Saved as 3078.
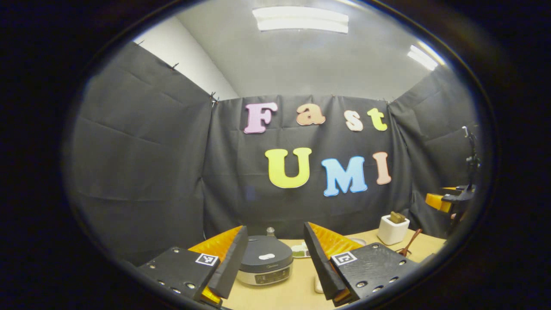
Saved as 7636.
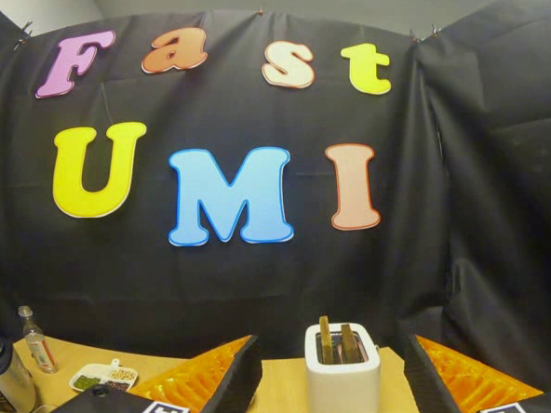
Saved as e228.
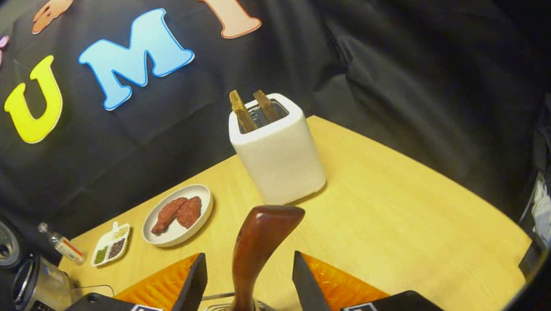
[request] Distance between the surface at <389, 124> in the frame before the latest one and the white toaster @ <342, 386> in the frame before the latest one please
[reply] 99.7cm
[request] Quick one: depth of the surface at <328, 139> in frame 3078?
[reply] 108.3cm
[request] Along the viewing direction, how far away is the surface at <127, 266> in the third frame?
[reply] 34.8cm
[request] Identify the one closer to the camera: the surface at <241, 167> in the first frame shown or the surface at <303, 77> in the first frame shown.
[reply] the surface at <241, 167> in the first frame shown
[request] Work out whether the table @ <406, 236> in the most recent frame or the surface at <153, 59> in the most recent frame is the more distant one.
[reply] the surface at <153, 59> in the most recent frame
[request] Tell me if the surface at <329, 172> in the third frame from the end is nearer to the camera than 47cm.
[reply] nope
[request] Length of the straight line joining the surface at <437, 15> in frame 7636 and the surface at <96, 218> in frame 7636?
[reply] 185.2cm
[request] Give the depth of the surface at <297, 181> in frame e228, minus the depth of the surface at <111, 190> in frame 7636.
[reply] -47.3cm
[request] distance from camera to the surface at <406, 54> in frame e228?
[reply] 52.3cm
